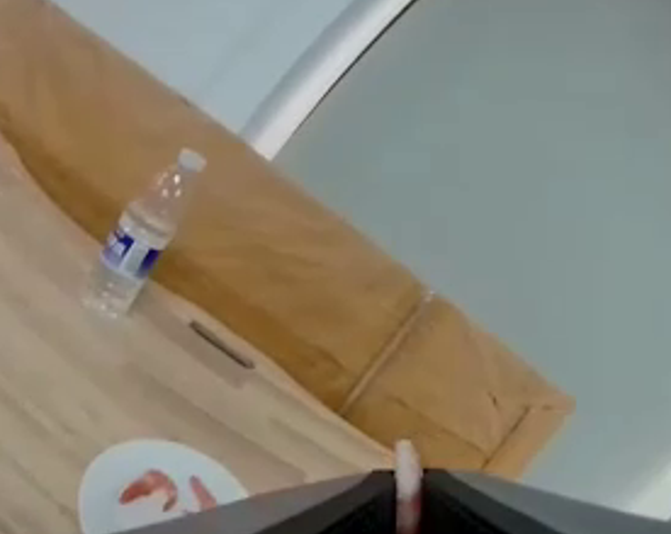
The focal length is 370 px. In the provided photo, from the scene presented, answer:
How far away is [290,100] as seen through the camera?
0.734 metres

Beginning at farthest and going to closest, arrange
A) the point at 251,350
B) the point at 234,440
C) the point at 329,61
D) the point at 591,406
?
the point at 591,406
the point at 329,61
the point at 251,350
the point at 234,440

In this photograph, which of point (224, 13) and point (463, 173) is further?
point (463, 173)

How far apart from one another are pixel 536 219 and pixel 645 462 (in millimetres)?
919

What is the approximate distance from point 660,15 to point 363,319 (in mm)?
1238

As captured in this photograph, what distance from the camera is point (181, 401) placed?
1.326ft

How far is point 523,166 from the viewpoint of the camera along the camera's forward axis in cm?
79.4

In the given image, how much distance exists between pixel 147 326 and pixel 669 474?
5.172 feet

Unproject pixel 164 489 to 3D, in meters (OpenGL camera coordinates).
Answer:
(-0.153, -0.183, -0.278)

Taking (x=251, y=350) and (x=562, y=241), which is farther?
(x=562, y=241)

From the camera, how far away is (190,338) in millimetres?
537

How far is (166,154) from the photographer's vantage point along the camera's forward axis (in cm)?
63.1

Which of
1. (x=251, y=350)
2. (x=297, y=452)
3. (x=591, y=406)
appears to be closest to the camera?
(x=297, y=452)

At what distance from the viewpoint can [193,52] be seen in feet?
2.164

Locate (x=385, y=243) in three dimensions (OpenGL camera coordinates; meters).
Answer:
(0.112, 0.054, -0.834)

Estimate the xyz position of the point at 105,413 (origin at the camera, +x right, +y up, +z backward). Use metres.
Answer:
(-0.223, -0.133, -0.319)

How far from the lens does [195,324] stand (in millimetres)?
581

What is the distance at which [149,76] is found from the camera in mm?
630

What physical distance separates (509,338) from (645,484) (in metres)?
0.818

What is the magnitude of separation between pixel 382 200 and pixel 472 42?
45.4 centimetres

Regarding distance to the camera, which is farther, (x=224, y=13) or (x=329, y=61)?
(x=329, y=61)

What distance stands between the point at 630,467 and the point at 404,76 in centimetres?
134.3

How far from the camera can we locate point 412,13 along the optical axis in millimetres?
785
